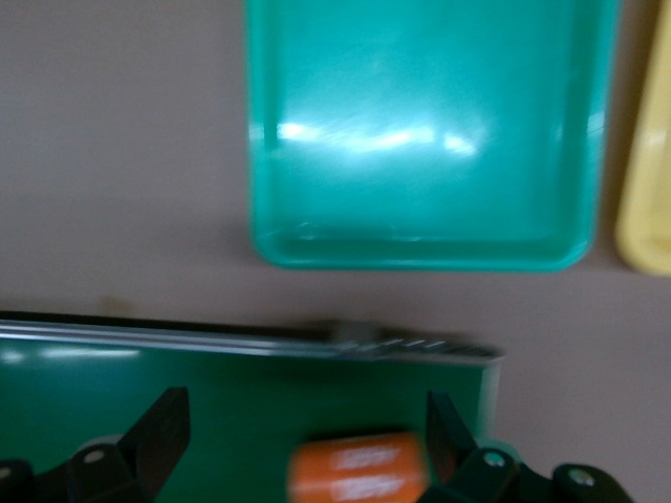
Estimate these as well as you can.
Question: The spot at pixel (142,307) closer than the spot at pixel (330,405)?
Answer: No

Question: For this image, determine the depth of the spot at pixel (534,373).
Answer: 341 millimetres

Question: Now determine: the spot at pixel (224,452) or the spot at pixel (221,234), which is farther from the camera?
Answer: The spot at pixel (221,234)

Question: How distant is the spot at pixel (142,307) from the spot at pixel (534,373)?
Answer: 338 millimetres

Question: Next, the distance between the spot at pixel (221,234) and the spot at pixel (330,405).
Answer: 159 millimetres

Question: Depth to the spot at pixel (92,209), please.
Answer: 332 millimetres

